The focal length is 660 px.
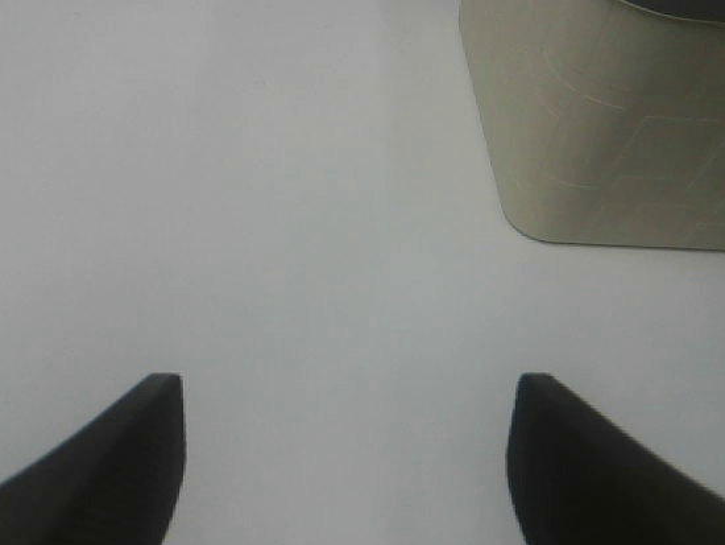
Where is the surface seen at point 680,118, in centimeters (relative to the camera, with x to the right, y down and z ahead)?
(18.9, -9.2, 39.6)

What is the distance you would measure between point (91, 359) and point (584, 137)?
1.084ft

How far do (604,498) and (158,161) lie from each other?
1.540 ft

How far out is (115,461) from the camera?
8.8 centimetres

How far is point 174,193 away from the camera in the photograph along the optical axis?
1.588 feet

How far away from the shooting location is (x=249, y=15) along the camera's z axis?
0.63 m

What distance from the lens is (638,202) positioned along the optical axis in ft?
1.51

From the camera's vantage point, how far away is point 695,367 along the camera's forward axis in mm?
444

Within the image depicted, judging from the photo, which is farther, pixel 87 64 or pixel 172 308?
pixel 87 64

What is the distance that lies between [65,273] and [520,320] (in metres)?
0.30

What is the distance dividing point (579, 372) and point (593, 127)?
0.15 m

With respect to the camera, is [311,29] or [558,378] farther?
[311,29]

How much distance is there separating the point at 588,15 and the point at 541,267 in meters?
0.18

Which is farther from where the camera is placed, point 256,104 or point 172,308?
point 256,104

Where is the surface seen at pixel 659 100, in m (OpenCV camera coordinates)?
(0.171, -0.099, 0.385)

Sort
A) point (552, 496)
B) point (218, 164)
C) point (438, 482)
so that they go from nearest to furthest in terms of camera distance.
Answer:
point (552, 496) → point (438, 482) → point (218, 164)

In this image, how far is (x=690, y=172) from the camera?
0.43m

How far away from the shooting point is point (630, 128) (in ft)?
1.32

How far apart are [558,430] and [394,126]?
19.03 inches

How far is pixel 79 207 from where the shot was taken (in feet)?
1.52

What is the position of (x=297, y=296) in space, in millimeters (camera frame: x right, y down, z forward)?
(-44, 16, 441)

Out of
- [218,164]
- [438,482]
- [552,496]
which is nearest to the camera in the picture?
[552,496]

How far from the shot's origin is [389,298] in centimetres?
44.9
